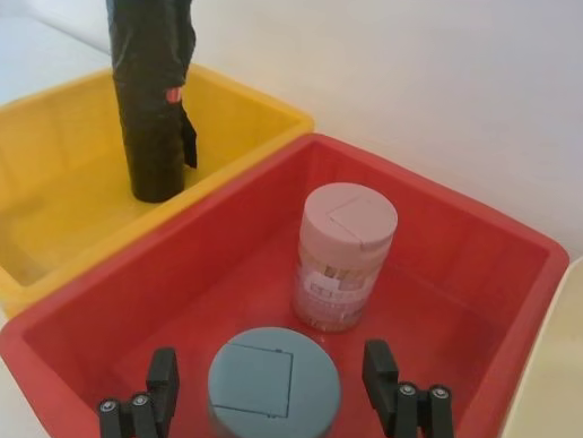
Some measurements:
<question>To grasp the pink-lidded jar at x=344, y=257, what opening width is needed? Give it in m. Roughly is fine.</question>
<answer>0.05 metres</answer>
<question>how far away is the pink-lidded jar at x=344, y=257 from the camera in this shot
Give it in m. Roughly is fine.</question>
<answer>0.23 metres</answer>
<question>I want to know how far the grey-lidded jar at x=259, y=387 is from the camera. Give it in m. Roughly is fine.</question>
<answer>0.16 metres</answer>
